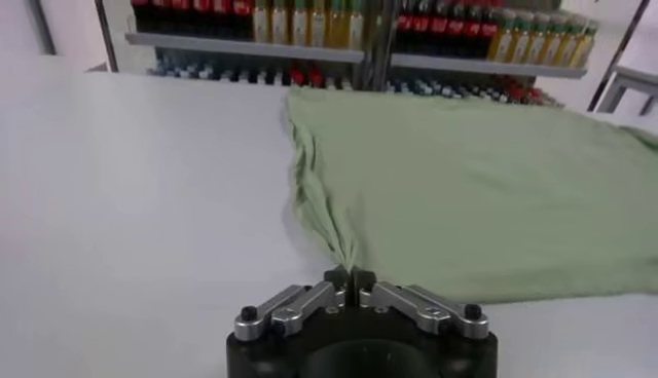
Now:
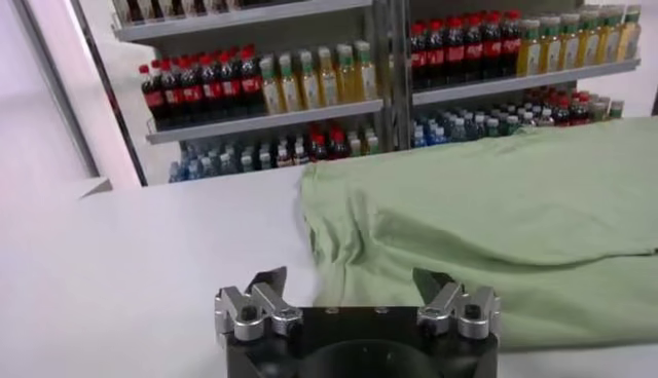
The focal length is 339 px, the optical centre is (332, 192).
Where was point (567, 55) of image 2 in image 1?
[531, 52]
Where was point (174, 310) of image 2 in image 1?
[189, 158]
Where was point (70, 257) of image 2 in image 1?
[92, 113]
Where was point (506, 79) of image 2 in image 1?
[476, 61]
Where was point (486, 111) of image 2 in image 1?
[454, 86]
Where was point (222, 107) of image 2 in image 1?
[208, 23]
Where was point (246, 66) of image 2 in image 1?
out of view
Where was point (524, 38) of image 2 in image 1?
[500, 26]
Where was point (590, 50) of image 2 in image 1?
[551, 52]
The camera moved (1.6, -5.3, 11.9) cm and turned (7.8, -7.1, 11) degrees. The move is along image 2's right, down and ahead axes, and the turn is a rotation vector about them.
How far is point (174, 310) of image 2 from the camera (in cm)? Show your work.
Same point in image 1: (189, 158)
Lens distortion: small
Without the rotation = (189, 158) rotated by (-7.8, 7.1, -11) degrees = (237, 227)
Shift in y = 227 - 310 = -83 px
Pixels from centre = 227 - 192 = 35 px
Depth = (focal length · move down - pixels from centre · move ahead) / shift = (339 · (-5.3) - 35 · 11.9) / (-83) = (-1796.7 - 416.5) / (-83) = -2213.2 / (-83) = 26.7 cm
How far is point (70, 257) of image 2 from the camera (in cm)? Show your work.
Same point in image 1: (92, 113)
Lens distortion: small
Without the rotation = (92, 113) rotated by (-7.8, 7.1, -11) degrees = (147, 203)
Shift in x = 147 - 70 = 77 px
Pixels from centre = 147 - 332 = -185 px
Depth = (focal length · move right - pixels from centre · move ahead) / shift = (339 · 1.6 - (-185) · 11.9) / 77 = (542.4 - (-2201.5)) / 77 = 2743.9 / 77 = 35.6 cm
